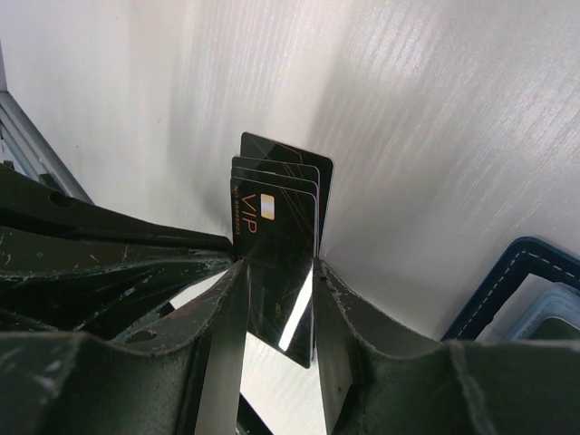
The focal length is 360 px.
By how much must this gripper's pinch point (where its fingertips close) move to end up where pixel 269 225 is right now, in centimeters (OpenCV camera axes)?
(-0.6, -1.8, 1.4)

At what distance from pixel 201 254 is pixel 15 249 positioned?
7.1 cm

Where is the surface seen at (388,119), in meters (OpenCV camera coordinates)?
(0.032, -0.033, 0.114)

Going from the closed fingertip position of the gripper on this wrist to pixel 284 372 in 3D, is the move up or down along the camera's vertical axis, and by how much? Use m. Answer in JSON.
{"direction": "down", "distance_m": 0.059}

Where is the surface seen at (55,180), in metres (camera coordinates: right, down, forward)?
(-0.257, -0.044, 0.385)

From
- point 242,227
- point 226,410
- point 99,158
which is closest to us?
point 226,410

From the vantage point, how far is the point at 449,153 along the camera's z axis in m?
0.10

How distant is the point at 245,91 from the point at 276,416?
0.573 feet

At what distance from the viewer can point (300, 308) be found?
0.16 m

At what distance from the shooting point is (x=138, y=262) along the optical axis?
149 millimetres

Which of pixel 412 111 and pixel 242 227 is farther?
pixel 242 227

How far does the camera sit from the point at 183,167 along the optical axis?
0.677 ft

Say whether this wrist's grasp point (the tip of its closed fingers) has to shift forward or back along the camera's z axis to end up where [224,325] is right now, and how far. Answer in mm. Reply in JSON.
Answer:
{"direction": "back", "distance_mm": 61}

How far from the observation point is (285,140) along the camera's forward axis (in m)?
0.15

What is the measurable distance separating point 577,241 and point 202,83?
0.534ft

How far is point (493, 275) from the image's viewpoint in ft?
0.33

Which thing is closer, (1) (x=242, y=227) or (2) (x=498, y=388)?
(2) (x=498, y=388)

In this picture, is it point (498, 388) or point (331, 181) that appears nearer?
point (498, 388)

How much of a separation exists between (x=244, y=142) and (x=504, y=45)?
0.11 m

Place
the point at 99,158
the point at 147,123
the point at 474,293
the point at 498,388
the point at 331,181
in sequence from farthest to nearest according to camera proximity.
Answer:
the point at 99,158 > the point at 147,123 > the point at 331,181 > the point at 474,293 > the point at 498,388

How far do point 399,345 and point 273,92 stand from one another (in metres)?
0.11

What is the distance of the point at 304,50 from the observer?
13.0cm

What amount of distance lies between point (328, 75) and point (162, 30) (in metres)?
0.12

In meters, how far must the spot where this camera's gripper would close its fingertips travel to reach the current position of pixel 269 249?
0.02

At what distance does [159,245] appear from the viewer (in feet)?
0.53

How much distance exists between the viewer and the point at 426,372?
4.0 centimetres

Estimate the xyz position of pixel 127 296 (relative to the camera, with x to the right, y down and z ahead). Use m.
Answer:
(-0.077, 0.036, 0.168)
